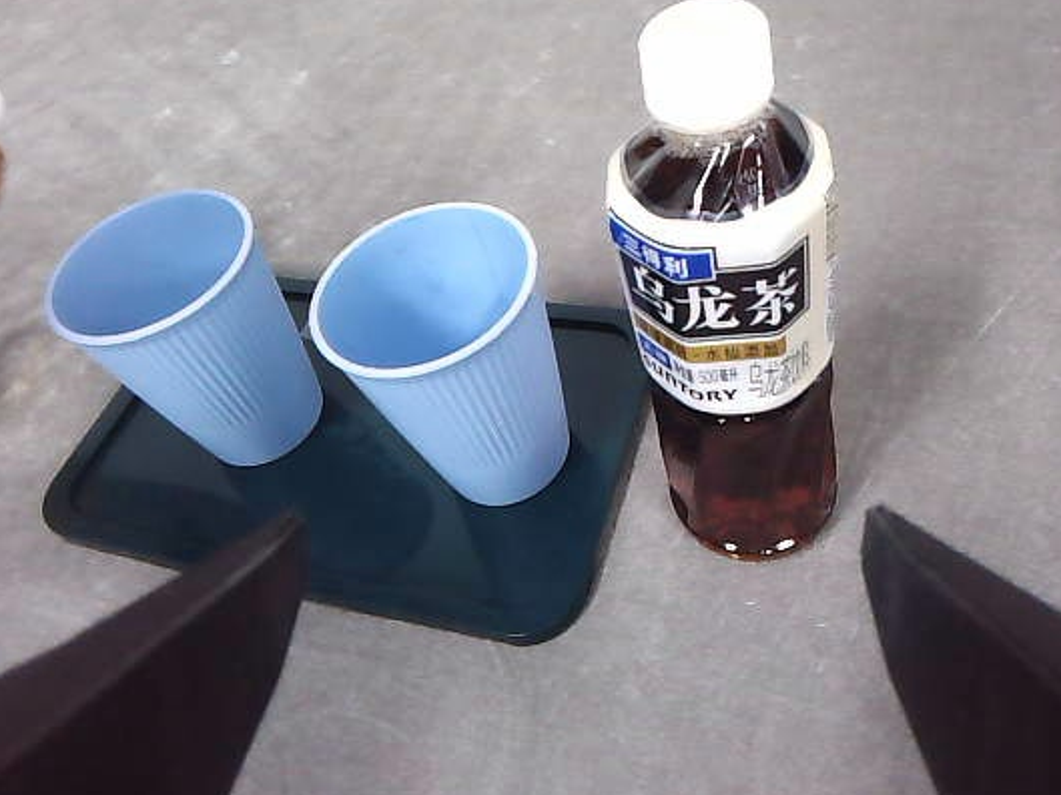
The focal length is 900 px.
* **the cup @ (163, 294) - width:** 2.9 inches
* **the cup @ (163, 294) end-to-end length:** 4.7 inches
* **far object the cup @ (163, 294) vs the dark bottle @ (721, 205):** the cup
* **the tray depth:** 14.6 inches
